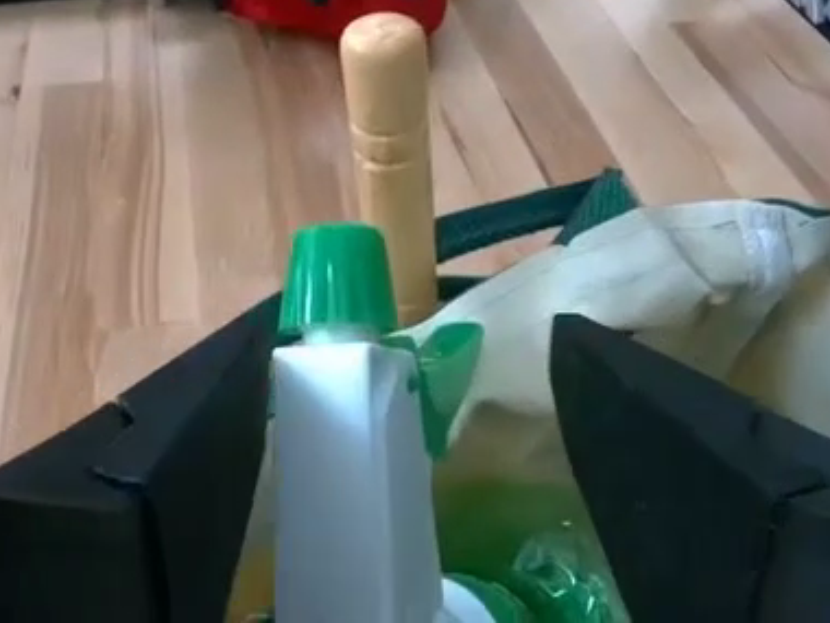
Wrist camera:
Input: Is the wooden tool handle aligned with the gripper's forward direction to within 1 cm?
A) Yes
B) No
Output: B
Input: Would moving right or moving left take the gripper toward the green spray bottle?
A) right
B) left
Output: B
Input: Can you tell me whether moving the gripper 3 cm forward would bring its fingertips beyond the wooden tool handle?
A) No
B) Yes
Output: A
